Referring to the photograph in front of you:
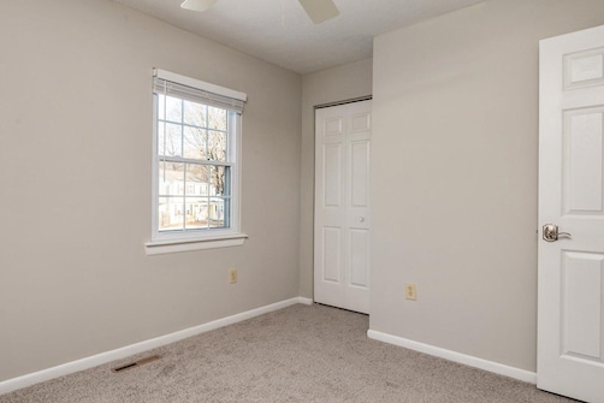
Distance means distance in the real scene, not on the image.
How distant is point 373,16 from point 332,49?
70 cm

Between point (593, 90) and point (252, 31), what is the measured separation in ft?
7.61

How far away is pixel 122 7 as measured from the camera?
2.64 meters

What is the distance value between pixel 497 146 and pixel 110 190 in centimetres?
262

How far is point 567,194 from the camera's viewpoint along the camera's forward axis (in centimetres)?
226

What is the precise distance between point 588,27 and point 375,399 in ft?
8.07

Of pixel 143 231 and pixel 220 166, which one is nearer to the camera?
pixel 143 231

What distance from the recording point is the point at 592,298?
2.17 m

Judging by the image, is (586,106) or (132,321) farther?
(132,321)

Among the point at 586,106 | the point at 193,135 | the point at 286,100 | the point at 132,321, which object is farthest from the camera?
the point at 286,100

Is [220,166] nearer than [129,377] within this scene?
No

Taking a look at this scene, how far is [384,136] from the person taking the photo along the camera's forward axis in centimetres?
310

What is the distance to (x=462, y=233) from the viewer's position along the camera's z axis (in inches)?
108

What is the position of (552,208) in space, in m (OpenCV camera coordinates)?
(1.46, 0.04, 2.31)

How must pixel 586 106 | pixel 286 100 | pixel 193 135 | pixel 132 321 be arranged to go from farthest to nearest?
pixel 286 100, pixel 193 135, pixel 132 321, pixel 586 106

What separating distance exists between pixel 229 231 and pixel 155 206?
2.55ft

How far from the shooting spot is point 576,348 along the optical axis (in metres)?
2.21

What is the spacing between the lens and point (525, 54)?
2492 mm

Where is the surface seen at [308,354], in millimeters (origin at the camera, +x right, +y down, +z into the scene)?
(44, 1102, 2770)

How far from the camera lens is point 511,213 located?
8.32 ft

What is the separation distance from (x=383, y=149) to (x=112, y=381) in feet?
8.17

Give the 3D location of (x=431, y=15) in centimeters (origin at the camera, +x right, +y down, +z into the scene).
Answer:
(93, -134, 282)

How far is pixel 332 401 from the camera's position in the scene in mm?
2136
